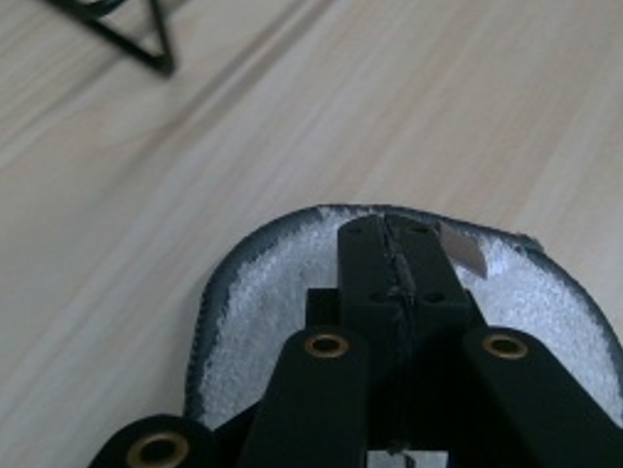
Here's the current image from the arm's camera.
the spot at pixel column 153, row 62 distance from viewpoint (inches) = 6
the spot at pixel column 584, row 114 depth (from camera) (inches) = 6
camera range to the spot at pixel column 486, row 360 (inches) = 3
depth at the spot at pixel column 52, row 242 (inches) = 5
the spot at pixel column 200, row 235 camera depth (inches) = 5
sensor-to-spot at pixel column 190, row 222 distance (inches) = 5
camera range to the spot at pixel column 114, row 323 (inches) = 5
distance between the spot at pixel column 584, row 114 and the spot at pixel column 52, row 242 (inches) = 6
